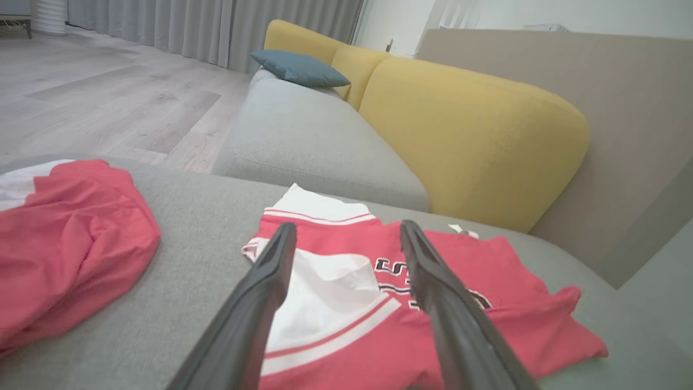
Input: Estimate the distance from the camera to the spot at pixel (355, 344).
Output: 0.208 metres
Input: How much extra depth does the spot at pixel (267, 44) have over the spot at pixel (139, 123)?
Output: 1.226 metres
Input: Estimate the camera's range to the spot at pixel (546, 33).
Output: 0.880 metres
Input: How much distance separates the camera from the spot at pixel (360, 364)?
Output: 0.197 metres
